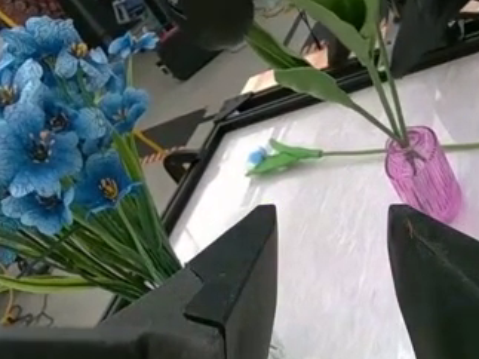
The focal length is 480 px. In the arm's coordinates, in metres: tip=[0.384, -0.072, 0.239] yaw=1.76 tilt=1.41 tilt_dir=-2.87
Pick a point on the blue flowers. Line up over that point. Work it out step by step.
Blue flowers: pixel (33, 153)
Going straight down, the gripper lands: below the picture
Gap right in the picture ≈ -0.103 m
Gap up in the picture ≈ 0.068 m
Picture right, in the arm's axes = (cos(yaw), sin(yaw)) = (cos(1.76), sin(1.76)) = (-0.188, 0.982)
Picture up, in the arm's axes = (-sin(yaw), cos(yaw)) = (-0.982, -0.188)
Move = gap right × picture right + gap up × picture up = -0.103 × (-0.188, 0.982) + 0.068 × (-0.982, -0.188) = (-0.047, -0.114) m
Goal = tip + move = (0.384, -0.072) + (-0.047, -0.114) = (0.337, -0.186) m
Distance to move = √((-0.047)² + (-0.114)²) = 0.123 m
Lined up to begin with (within 0.02 m)? 0.123 ≥ 0.02, so no
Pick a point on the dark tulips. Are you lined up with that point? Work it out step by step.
Dark tulips: pixel (214, 0)
Going straight down, the gripper lands: below the picture
Gap right in the picture ≈ -0.031 m
Gap up in the picture ≈ 0.144 m
Picture right, in the arm's axes = (cos(yaw), sin(yaw)) = (cos(1.76), sin(1.76)) = (-0.188, 0.982)
Picture up, in the arm's axes = (-sin(yaw), cos(yaw)) = (-0.982, -0.188)
Move = gap right × picture right + gap up × picture up = -0.031 × (-0.188, 0.982) + 0.144 × (-0.982, -0.188) = (-0.136, -0.058) m
Goal = tip + move = (0.384, -0.072) + (-0.136, -0.058) = (0.248, -0.130) m
Distance to move = √((-0.136)² + (-0.058)²) = 0.148 m
Lined up (within 0.02 m)? 0.148 ≥ 0.02, so no
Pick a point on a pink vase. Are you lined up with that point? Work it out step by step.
Pink vase: pixel (424, 172)
Going straight down, the gripper lands: below the picture
Gap right in the picture ≈ 0.022 m
Gap up in the picture ≈ 0.245 m
Picture right, in the arm's axes = (cos(yaw), sin(yaw)) = (cos(1.76), sin(1.76)) = (-0.188, 0.982)
Picture up, in the arm's axes = (-sin(yaw), cos(yaw)) = (-0.982, -0.188)
Move = gap right × picture right + gap up × picture up = 0.022 × (-0.188, 0.982) + 0.245 × (-0.982, -0.188) = (-0.245, -0.024) m
Goal = tip + move = (0.384, -0.072) + (-0.245, -0.024) = (0.139, -0.096) m
Distance to move = √((-0.245)² + (-0.024)²) = 0.246 m
Lined up (within 0.02 m)? 0.246 ≥ 0.02, so no
